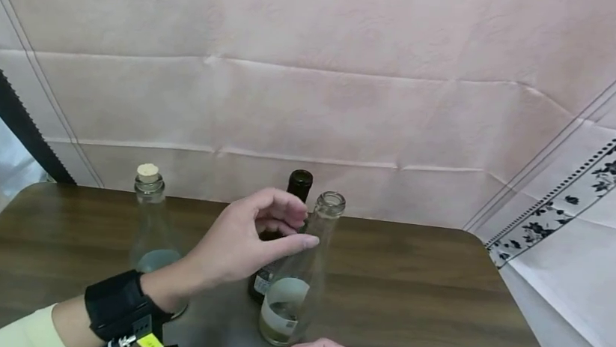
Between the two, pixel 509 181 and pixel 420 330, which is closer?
pixel 420 330

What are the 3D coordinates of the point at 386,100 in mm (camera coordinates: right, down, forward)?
(116, -123, 574)

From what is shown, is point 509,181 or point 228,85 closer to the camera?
point 228,85

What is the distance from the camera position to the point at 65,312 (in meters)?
0.29

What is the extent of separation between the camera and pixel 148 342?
29.6 centimetres

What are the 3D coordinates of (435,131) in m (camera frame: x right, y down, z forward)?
(0.207, -0.076, 0.634)

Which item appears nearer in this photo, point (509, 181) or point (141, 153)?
point (141, 153)

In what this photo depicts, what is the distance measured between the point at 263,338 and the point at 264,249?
0.920 ft

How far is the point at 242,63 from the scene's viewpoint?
51.3cm

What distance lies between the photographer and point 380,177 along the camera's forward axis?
71.5cm

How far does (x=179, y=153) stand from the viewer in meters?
0.64

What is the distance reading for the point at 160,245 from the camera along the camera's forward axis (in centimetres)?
43.1

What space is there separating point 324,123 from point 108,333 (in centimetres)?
44.7

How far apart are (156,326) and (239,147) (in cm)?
38.2

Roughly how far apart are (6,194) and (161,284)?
56.3 cm

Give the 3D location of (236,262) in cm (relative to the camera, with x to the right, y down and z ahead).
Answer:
(-6.9, 9.5, 33.2)

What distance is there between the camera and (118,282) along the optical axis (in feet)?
1.03

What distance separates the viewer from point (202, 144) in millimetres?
623

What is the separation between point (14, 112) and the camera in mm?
514

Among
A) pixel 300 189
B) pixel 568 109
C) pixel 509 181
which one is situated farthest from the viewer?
pixel 509 181

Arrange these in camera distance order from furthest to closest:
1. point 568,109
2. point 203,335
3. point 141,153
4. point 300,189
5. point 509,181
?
point 509,181, point 141,153, point 568,109, point 203,335, point 300,189

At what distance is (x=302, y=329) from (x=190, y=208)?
383mm

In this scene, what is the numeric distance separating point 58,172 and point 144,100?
0.32 m
